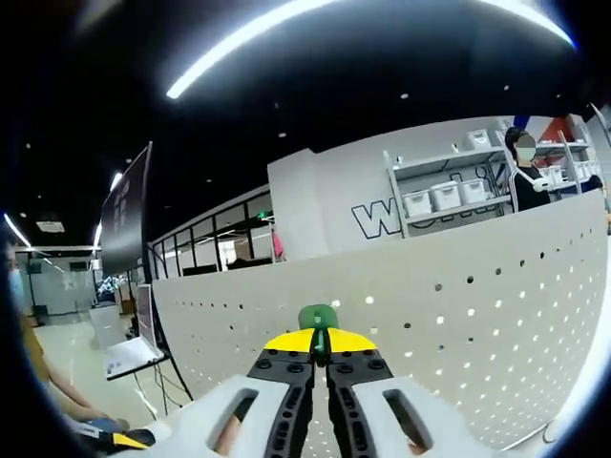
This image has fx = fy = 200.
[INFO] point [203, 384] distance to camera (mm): 235
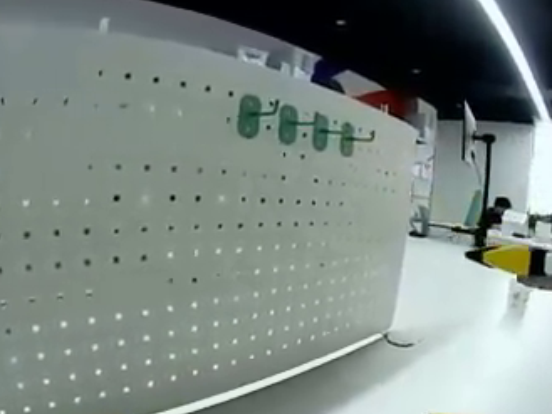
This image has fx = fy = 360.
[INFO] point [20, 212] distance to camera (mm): 220
